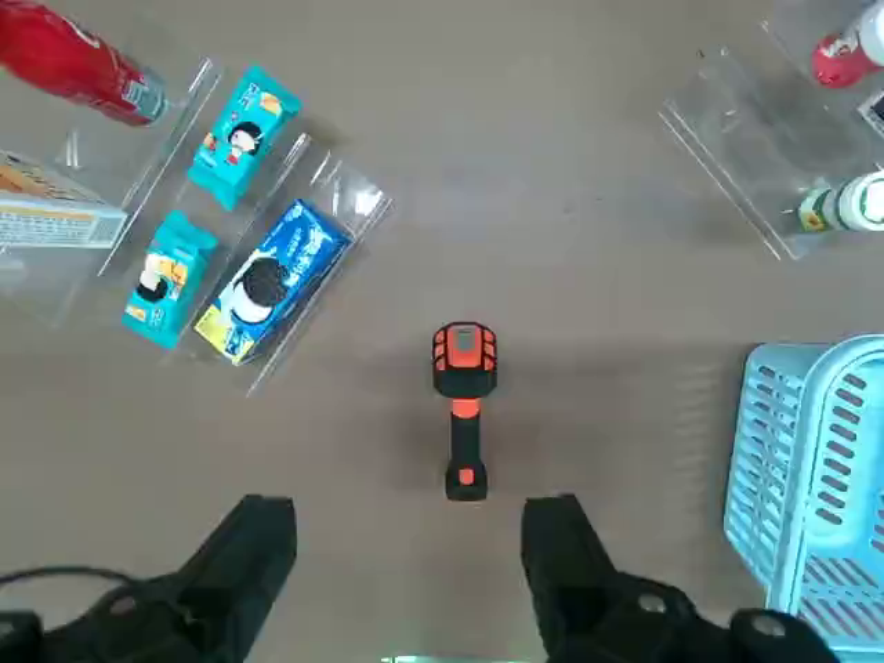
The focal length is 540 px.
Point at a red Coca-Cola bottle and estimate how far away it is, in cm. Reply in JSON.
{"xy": [47, 49], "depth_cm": 34.1}
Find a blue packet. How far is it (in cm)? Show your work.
Location: (283, 270)
Opposite edges: (219, 350), (325, 219)
Size in pixels = √((325 − 219)² + (350 − 219)²) = 169 px
True size ≈ 17.8 cm
Depth = focal length × true size ÷ size in pixels = 540 × 17.8 ÷ 169 = 56.9 cm
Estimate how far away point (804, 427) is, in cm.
46.6
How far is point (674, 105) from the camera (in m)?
0.589
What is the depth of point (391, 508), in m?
0.677
